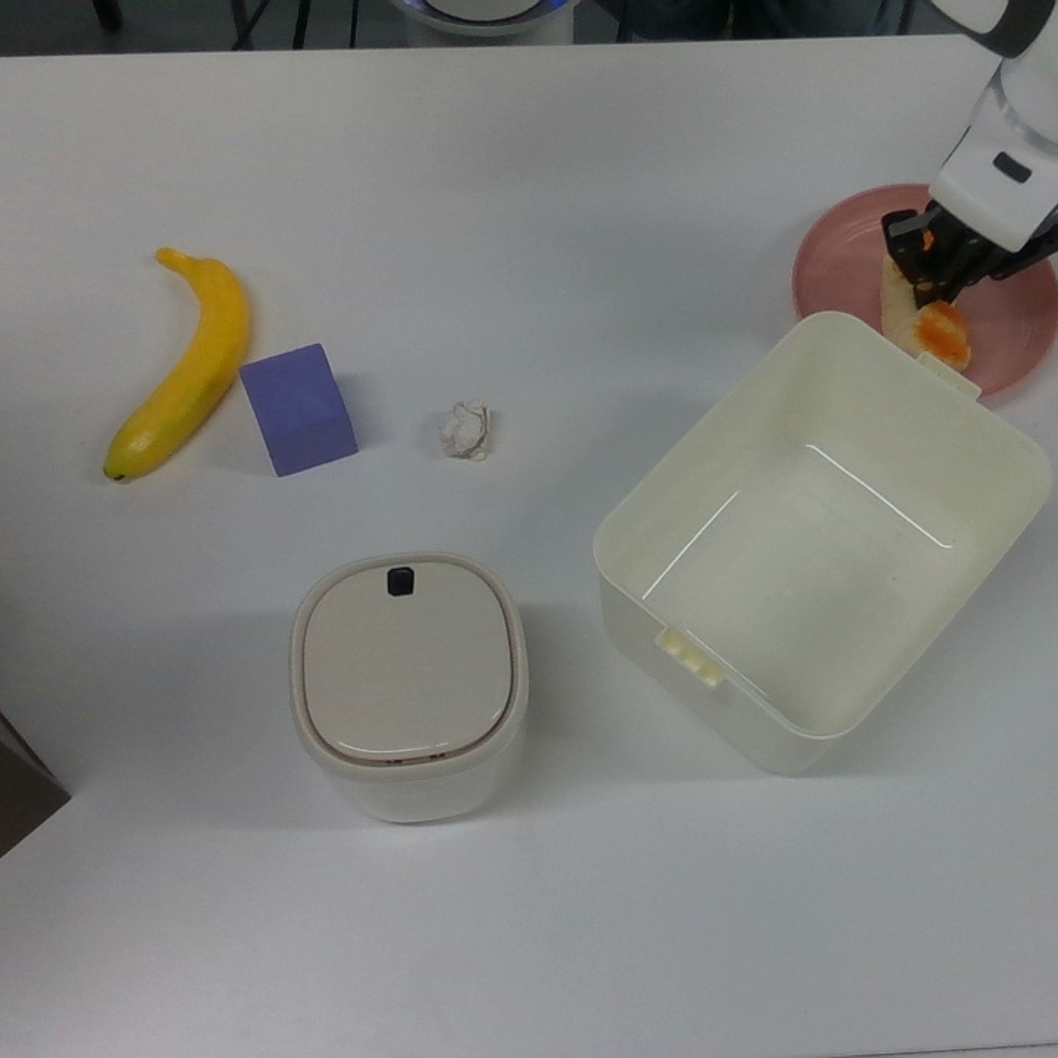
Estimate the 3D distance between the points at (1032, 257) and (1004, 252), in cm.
3.4
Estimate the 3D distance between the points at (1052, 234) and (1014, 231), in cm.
16.4
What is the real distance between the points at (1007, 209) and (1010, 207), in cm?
0.2
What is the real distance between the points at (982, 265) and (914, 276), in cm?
4.5
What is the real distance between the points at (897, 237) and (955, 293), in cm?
9.9
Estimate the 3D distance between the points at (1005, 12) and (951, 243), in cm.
20.4
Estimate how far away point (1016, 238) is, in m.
0.74
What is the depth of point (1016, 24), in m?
0.69
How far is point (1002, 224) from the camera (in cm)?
73.4
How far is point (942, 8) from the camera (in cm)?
71.1
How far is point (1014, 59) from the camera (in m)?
0.72
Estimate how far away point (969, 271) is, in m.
0.91
